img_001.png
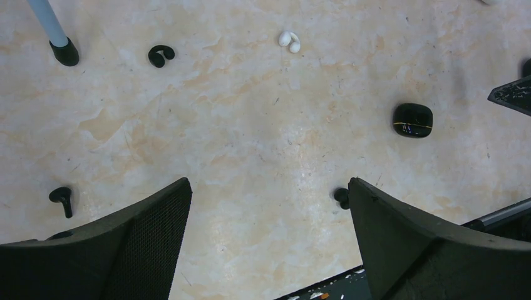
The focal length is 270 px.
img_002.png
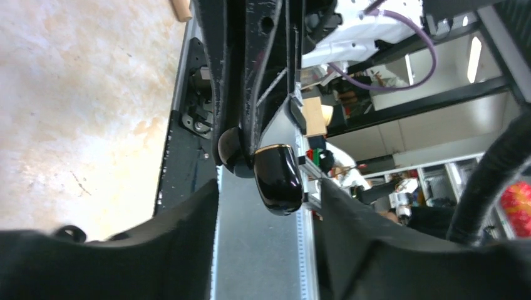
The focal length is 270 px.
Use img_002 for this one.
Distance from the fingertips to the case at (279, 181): 2.4cm.
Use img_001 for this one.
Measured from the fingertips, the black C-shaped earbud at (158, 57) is 21.1cm away.
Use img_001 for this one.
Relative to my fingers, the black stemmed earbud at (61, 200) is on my left.
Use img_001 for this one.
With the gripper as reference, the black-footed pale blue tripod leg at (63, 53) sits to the left.
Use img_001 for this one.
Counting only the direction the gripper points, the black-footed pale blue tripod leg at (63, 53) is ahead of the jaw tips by 15.0cm.
